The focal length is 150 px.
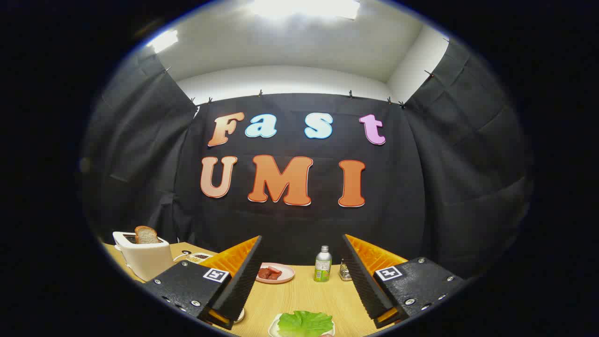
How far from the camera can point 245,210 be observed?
865mm

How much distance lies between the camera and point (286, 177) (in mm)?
901

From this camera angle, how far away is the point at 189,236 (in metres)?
0.856

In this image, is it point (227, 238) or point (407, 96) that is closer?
point (227, 238)

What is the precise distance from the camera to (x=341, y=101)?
3.630 feet

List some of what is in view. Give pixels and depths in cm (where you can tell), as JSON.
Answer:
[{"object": "pink plate", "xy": [286, 274], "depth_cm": 52.5}, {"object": "upright green-labelled bottle", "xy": [323, 264], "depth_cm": 46.6}, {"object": "light wooden counter", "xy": [299, 292]}]

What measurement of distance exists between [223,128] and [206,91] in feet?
3.670

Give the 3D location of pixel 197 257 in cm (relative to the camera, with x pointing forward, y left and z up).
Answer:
(50.3, 52.0, -46.1)

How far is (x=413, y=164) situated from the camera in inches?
34.85

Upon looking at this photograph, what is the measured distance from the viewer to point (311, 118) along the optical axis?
3.410ft

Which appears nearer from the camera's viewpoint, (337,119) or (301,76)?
(337,119)

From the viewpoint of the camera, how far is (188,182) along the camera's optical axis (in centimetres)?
95.4

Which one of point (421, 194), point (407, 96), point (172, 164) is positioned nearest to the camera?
point (421, 194)

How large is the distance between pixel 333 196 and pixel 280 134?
0.581m

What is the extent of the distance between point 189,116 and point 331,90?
1572 millimetres

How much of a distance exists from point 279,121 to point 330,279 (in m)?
1.127

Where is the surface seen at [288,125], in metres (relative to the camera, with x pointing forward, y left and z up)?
(1.027, 0.109, 0.397)

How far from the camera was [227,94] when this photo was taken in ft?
4.609
